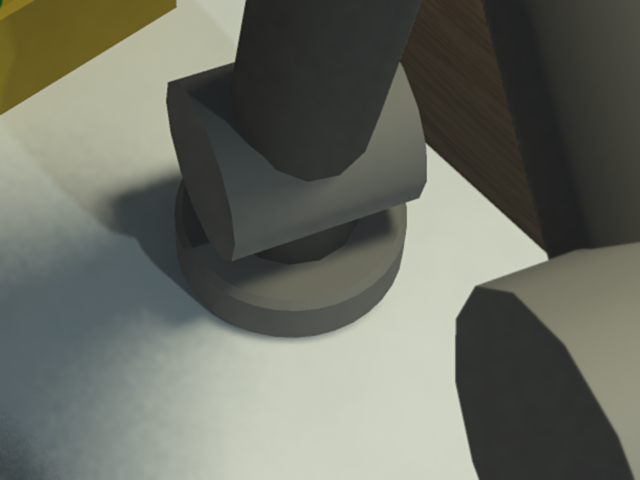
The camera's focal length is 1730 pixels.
viewer distance to the surface at (285, 145)	0.794 metres
the surface at (231, 290)–the surface at (454, 232) distance	0.140 metres
range to the surface at (571, 124)	0.376 metres
